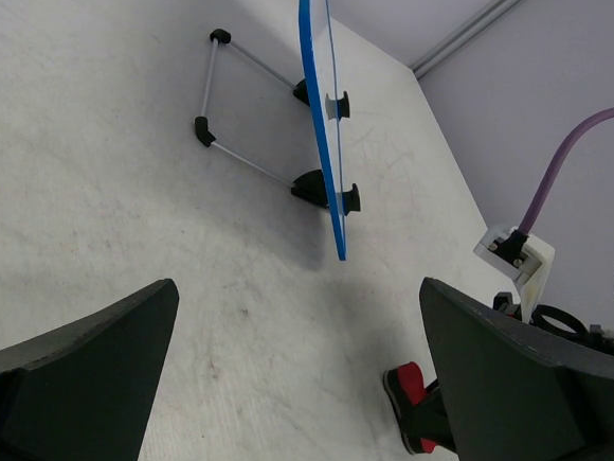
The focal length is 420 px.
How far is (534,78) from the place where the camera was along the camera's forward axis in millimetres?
766

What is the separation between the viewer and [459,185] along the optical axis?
2.503ft

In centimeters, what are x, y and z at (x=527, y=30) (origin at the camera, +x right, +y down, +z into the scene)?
(40.9, -37.2, 77.6)

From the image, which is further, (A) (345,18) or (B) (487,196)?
(B) (487,196)

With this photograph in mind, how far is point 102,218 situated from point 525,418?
24.4 cm

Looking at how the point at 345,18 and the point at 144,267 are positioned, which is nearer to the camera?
the point at 144,267

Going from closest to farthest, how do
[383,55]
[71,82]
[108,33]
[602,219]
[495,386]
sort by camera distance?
[495,386] → [71,82] → [108,33] → [602,219] → [383,55]

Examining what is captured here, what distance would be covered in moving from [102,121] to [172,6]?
185 mm

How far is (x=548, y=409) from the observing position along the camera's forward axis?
0.072 m

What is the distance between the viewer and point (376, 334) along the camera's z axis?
386 mm

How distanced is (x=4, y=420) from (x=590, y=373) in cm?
9.3

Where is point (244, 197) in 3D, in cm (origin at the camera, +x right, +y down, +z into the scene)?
(-5.4, -2.7, 34.6)

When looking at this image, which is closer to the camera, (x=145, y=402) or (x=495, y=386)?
(x=495, y=386)

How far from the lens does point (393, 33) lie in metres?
0.798

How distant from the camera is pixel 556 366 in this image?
2.85 inches

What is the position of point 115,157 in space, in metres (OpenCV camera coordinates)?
(-0.130, -0.049, 0.277)

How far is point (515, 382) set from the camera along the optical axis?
84 mm

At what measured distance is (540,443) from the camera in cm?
7.4

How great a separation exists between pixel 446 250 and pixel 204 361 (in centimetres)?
42.3

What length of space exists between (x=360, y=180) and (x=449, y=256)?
18.4 cm

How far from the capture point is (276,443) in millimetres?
260

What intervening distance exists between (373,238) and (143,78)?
274 millimetres

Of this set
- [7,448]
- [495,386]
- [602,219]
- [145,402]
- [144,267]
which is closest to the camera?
[7,448]
